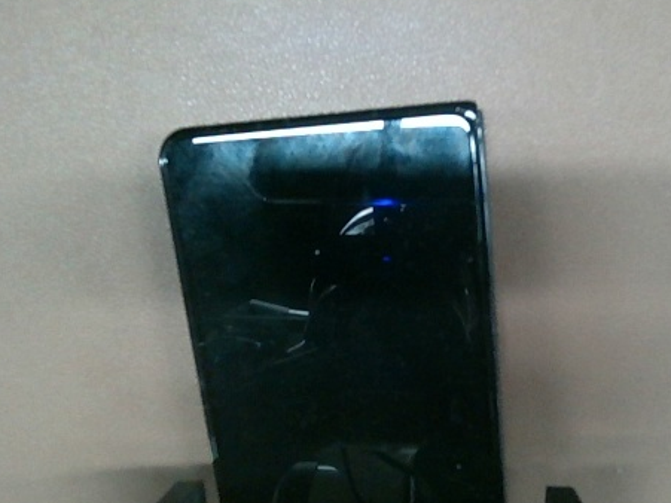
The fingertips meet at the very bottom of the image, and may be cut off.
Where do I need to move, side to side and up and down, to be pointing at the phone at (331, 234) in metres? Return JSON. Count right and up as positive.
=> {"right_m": -0.009, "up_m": 0.076}
